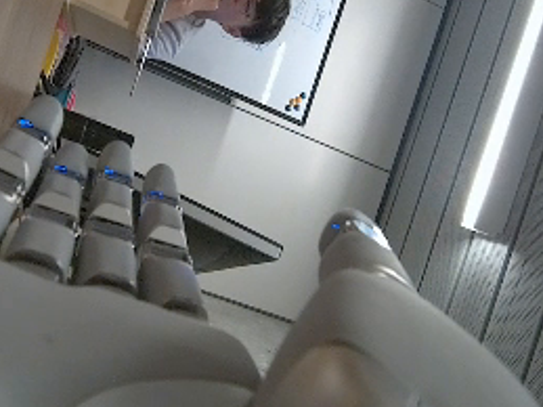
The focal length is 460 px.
Prompt: Ranking pixel (261, 181) and pixel (248, 74) by distance from the camera, which comes out farther?
1: pixel (261, 181)
2: pixel (248, 74)
Response: 1: pixel (261, 181)

Prompt: Ranking pixel (435, 24) and pixel (250, 84) by distance from the camera, which comes out farther?
1: pixel (435, 24)
2: pixel (250, 84)
Response: 1: pixel (435, 24)

Prompt: So how far away from us is pixel (460, 244) in this picture?
1: 2.10 meters
2: 1.09 meters
Response: 1: 2.10 meters

Prompt: Less than 4 meters between the lens and pixel (510, 118)?
1: No
2: Yes
Response: 2: Yes

Prompt: What depth would a depth sensor at the camera report for pixel (261, 63)?
1: 0.69 meters
2: 0.40 meters
3: 2.10 meters
4: 1.21 meters
Response: 3: 2.10 meters

